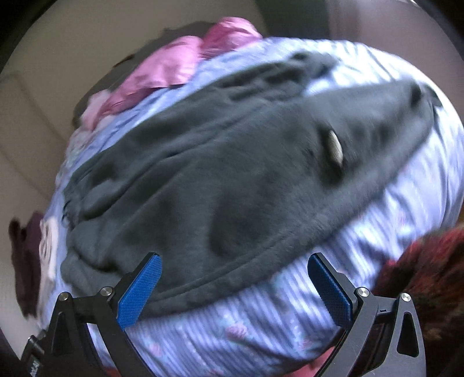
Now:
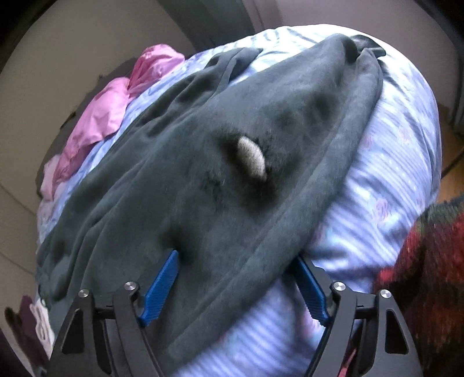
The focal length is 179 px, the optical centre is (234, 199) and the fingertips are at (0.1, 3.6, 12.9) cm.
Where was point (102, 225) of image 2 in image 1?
[184, 158]
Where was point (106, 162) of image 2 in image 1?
[182, 108]
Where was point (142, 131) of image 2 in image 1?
[225, 93]
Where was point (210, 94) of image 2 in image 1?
[295, 84]
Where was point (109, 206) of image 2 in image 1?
[189, 146]
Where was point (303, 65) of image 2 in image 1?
[378, 96]
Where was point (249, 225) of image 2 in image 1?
[321, 191]
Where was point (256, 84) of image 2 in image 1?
[342, 97]
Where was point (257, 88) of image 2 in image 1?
[343, 101]
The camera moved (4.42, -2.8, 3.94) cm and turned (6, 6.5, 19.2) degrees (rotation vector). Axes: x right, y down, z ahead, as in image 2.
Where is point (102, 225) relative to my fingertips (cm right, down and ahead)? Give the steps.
Same point in image 1: (184, 158)
Lens distortion: too large to triangulate
Depth by eye ≈ 14.0 cm
Right of the camera ≈ -13.0 cm
Down from the camera ≈ 2.5 cm
Offset = (right, down, depth) - fingertips = (-13.0, 2.5, 14.0) - (0.1, 3.6, 12.9) = (-13.1, -1.1, 1.1) cm
Would the fingertips close on that exact spot? no
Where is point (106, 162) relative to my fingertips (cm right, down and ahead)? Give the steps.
Same point in image 1: (182, 108)
Lens distortion: too large to triangulate
Depth by eye ≈ 23.6 cm
Right of the camera ≈ -21.3 cm
Down from the camera ≈ -6.3 cm
Offset = (right, down, depth) - fingertips = (-21.3, -6.3, 23.6) - (0.1, 3.6, 12.9) = (-21.4, -9.9, 10.7) cm
Would the fingertips close on that exact spot? no
